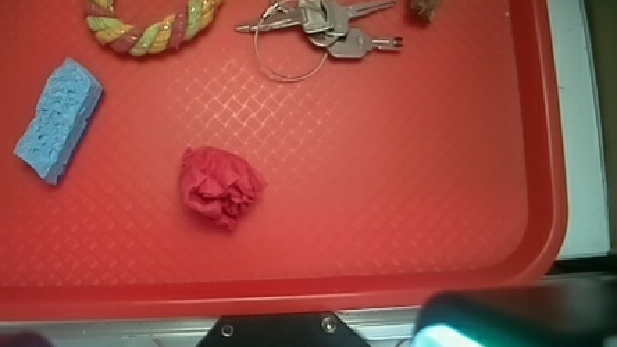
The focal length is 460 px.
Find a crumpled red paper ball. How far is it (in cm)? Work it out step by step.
Position in the image: (221, 185)
Endpoints: (197, 214), (236, 154)
Size in pixels = √((236 - 197)² + (214 - 154)²) = 72 px
Real size ≈ 4.0 cm
Depth = focal length · real size / size in pixels = 460 · 4.0 / 72 = 25.6 cm
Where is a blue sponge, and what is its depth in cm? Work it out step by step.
Position in the image: (57, 118)
Endpoints: (34, 170), (85, 68)
Size in pixels = √((85 - 34)² + (170 - 68)²) = 114 px
Real size ≈ 6.8 cm
Depth = focal length · real size / size in pixels = 460 · 6.8 / 114 = 27.4 cm
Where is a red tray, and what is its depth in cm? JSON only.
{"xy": [521, 136], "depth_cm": 29.9}
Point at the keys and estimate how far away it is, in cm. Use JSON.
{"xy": [320, 22], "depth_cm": 28.9}
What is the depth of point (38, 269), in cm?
28.7
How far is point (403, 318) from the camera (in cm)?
28.7
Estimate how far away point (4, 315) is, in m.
0.275
